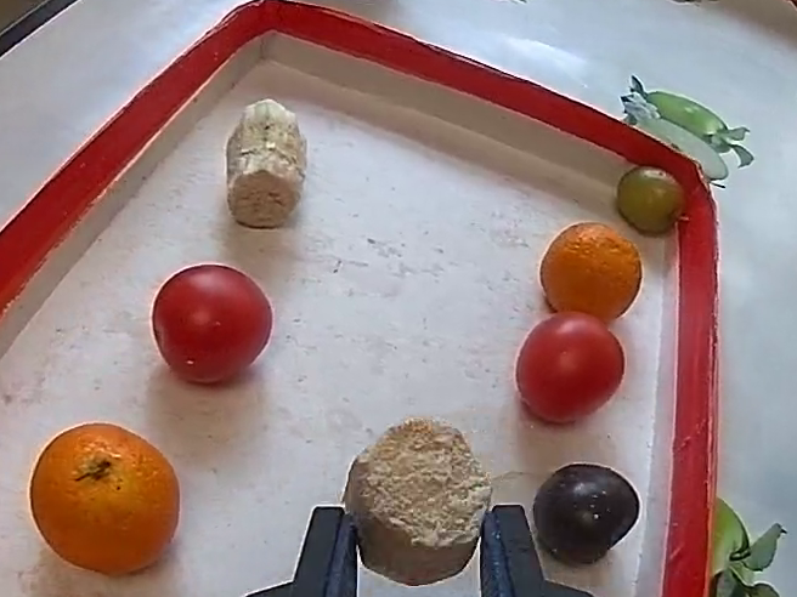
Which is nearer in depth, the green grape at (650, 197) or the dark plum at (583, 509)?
the dark plum
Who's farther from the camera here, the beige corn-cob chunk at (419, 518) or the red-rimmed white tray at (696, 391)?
the red-rimmed white tray
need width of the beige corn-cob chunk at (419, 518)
0.023 m
